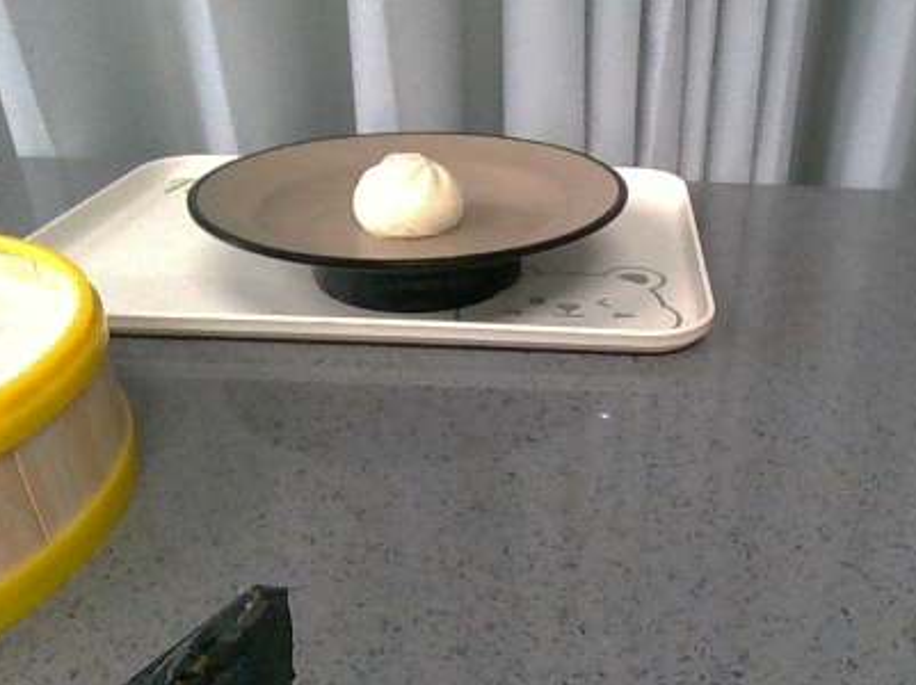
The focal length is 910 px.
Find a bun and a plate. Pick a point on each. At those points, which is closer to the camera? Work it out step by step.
Bun: pixel (410, 195), depth ≈ 46.5 cm
Plate: pixel (547, 199), depth ≈ 51.9 cm
Compare the depths: 46.5 < 51.9
Closer: bun
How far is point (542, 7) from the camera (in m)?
0.618
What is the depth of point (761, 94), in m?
0.658
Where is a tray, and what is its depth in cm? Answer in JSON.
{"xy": [613, 309], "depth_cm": 46.7}
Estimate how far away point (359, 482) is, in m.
0.337
